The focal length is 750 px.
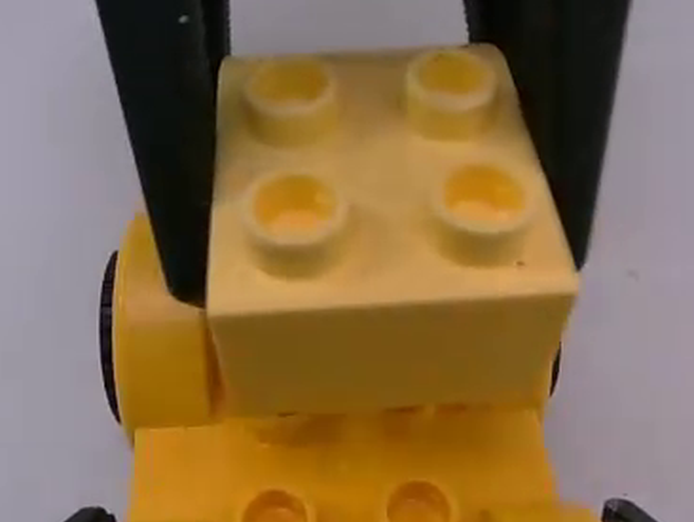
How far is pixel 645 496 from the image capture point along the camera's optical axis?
4.37 inches

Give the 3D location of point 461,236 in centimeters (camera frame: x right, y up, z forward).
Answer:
(1.1, 0.2, 6.9)

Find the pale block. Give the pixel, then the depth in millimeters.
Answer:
[385,333], 72 millimeters

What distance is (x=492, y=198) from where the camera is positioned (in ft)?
0.24

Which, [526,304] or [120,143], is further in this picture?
[120,143]

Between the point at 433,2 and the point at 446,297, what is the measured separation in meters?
0.14

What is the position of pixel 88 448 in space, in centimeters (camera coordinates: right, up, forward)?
(-4.0, -2.9, 11.4)

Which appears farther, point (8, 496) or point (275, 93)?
point (8, 496)

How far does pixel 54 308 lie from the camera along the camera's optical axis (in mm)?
131

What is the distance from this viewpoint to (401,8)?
0.631 ft

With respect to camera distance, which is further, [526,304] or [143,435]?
[143,435]

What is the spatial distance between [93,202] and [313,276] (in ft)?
0.30

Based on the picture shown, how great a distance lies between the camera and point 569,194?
0.08 metres

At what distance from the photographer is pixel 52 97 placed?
6.58 inches

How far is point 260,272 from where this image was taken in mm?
69

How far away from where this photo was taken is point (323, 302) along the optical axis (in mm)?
68
